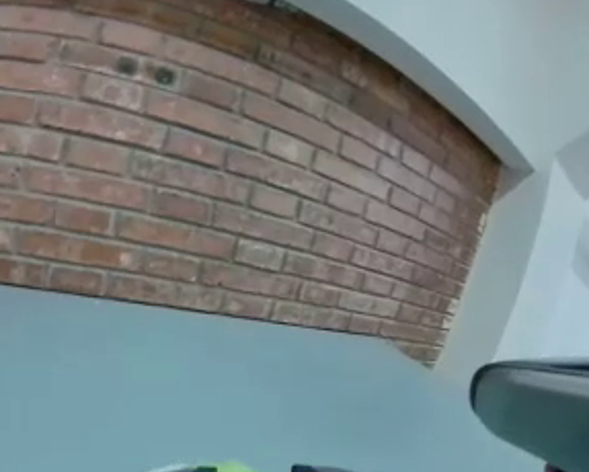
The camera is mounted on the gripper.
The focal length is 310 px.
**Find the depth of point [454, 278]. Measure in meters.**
0.973 m.

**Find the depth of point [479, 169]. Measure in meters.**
0.962 m.

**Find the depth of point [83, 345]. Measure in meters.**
0.331 m.

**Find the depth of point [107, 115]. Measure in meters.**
0.502 m.

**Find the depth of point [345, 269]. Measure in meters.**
0.766 m.

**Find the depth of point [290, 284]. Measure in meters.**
0.700 m.

